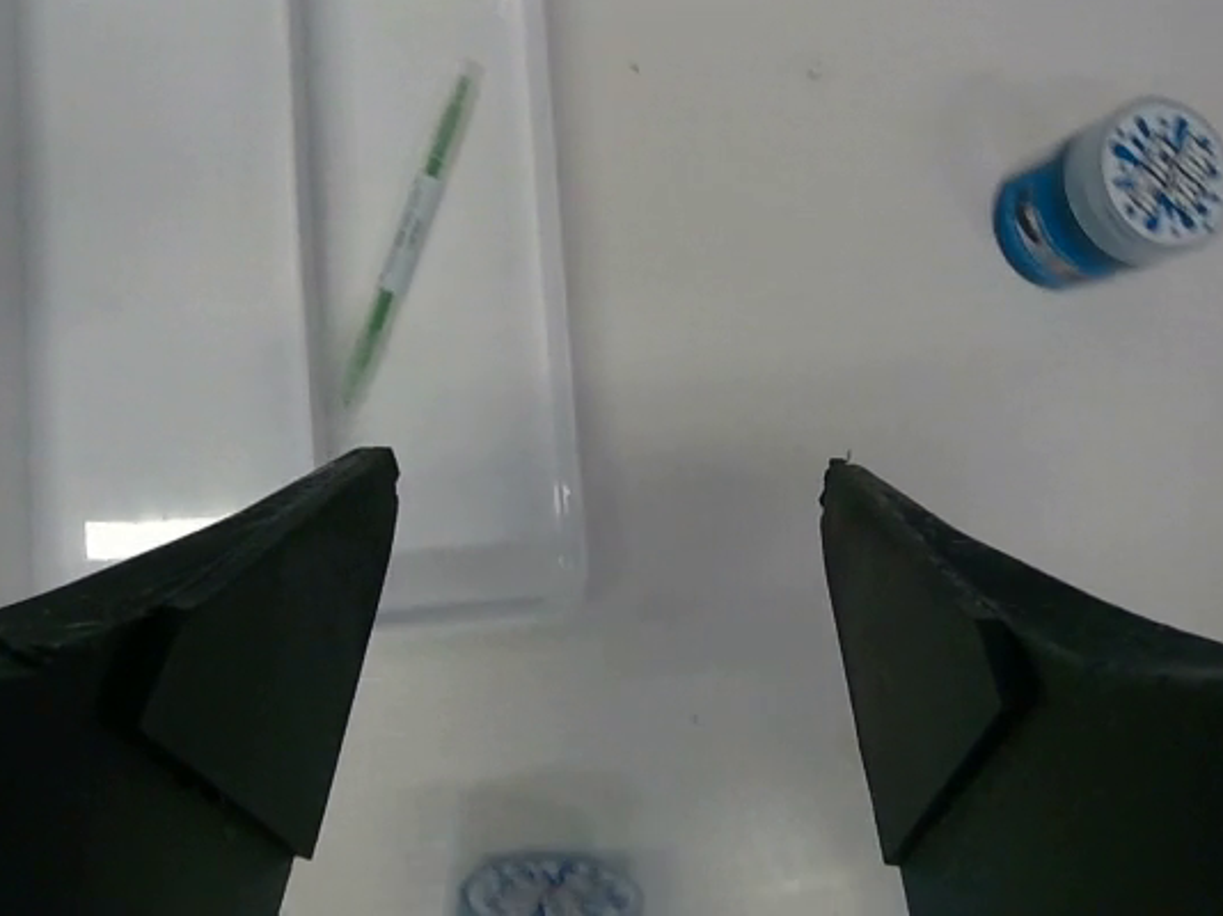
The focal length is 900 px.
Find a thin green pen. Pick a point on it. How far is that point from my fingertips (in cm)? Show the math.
Where the fingertips would meet: at (602, 475), depth ≈ 14.9 cm
Thin green pen: at (411, 230), depth ≈ 35.1 cm
Ahead = object depth - fingertip depth = 35.1 - 14.9 = 20.2 cm
Right of the fingertips ≈ -8.3 cm
Down from the fingertips ≈ -7.3 cm
Total distance = √(ahead² + right² + down²) = √(20.2² + (-8.3)² + (-7.3)²) = 23.0 cm
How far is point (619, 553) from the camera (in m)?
0.357
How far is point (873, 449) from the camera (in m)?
0.384
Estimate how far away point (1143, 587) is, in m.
0.403
